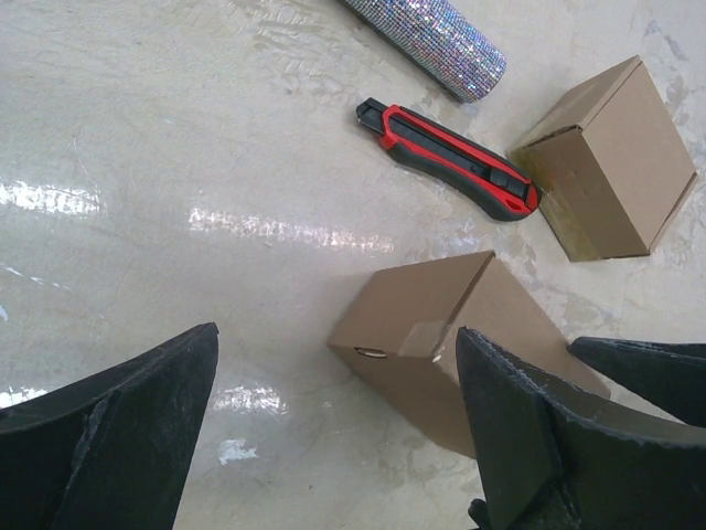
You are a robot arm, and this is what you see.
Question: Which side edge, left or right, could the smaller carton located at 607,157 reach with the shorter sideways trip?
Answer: Right

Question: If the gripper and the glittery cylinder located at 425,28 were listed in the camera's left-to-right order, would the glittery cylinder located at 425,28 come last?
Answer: Yes

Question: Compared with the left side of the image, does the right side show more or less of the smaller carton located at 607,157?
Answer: More

